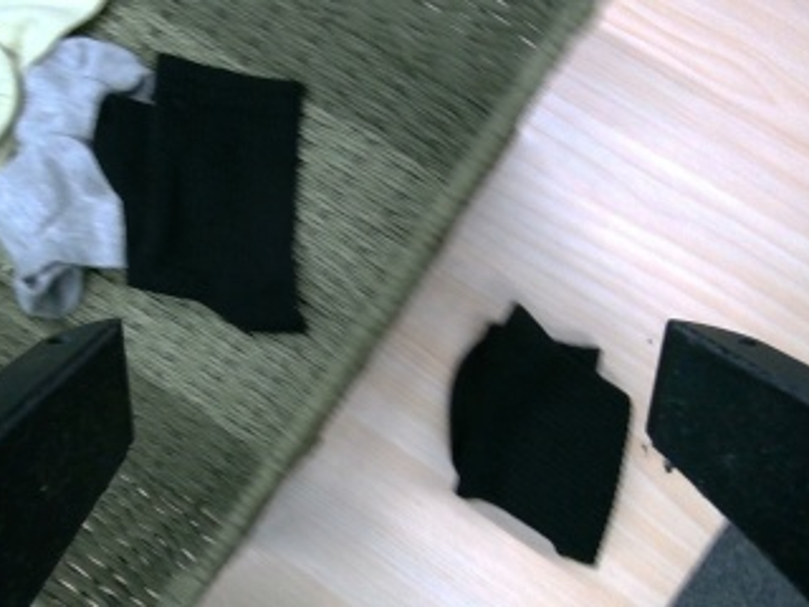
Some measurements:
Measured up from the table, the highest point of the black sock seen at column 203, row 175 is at 1.9in.
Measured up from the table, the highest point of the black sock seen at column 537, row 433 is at 1.1in.
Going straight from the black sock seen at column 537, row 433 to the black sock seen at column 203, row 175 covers 7.5in.
